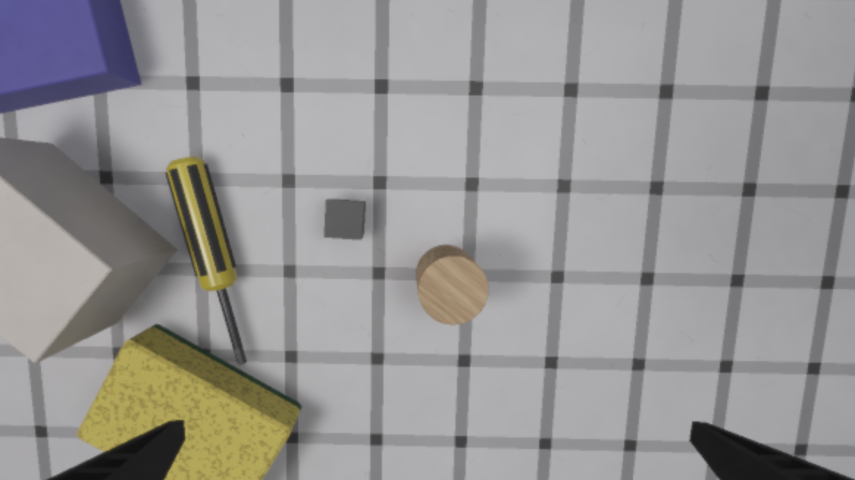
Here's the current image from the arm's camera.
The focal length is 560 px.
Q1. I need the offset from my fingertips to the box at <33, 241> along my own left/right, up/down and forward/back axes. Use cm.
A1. 17.5 cm to the left, 1.1 cm up, 16.1 cm forward.

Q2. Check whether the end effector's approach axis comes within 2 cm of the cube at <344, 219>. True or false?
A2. False.

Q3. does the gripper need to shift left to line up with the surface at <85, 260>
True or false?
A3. True.

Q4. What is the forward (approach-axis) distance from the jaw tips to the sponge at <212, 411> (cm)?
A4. 19.5 cm.

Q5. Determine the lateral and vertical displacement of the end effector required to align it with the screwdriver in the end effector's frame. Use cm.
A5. 11.4 cm to the left, 0.6 cm up.

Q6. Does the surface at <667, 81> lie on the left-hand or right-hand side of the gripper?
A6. Right.

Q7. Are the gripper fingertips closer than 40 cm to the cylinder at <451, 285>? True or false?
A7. True.

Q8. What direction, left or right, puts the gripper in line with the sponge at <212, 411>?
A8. Left.

